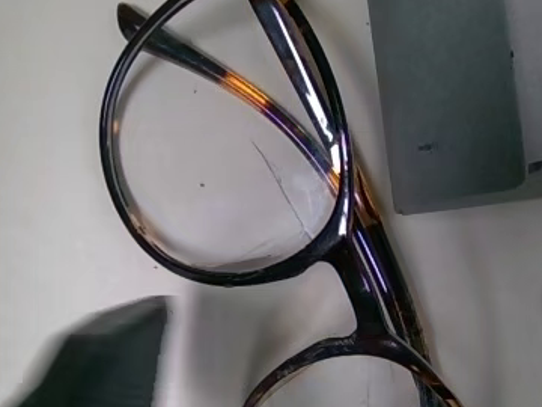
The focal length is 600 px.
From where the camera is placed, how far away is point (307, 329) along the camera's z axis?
0.118 m

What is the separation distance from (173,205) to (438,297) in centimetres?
5.7

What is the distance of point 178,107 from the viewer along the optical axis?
12.2 cm

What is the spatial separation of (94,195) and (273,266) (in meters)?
0.038

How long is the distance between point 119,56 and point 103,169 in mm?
22

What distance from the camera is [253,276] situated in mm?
117

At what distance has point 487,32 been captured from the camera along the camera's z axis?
0.097 meters

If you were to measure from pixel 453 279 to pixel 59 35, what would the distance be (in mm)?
94

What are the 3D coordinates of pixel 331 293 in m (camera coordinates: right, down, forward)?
(0.012, 0.018, 0.119)

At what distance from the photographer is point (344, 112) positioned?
4.64 inches

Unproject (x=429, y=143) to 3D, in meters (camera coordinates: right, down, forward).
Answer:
(0.029, -0.011, 0.108)

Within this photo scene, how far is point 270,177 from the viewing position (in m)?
0.121

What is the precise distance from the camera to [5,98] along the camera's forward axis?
0.121 metres

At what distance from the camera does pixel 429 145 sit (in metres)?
0.108

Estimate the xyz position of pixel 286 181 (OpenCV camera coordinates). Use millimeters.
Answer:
(3, -4, 120)

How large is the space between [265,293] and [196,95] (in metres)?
0.042

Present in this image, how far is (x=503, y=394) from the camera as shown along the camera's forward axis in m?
0.118

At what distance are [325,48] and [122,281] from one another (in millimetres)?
62
